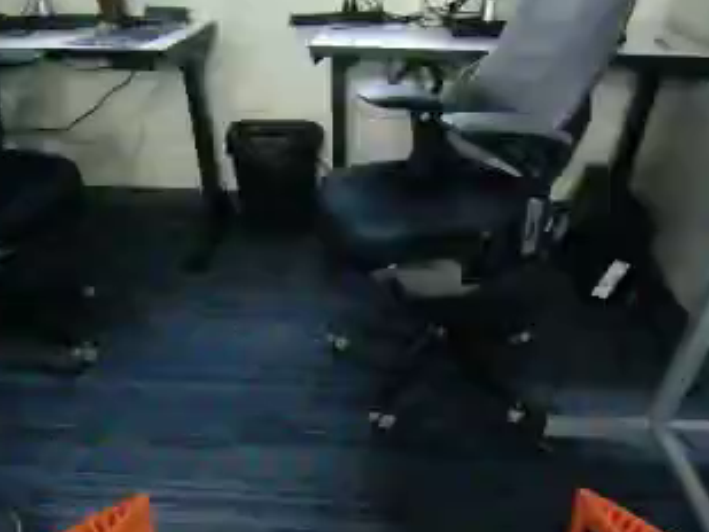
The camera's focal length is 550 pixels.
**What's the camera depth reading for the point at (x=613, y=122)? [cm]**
232 cm.

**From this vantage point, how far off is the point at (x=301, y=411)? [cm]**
146 cm.

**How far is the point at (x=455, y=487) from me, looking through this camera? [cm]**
122 cm.

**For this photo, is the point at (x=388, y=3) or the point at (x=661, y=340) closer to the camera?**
The point at (x=661, y=340).

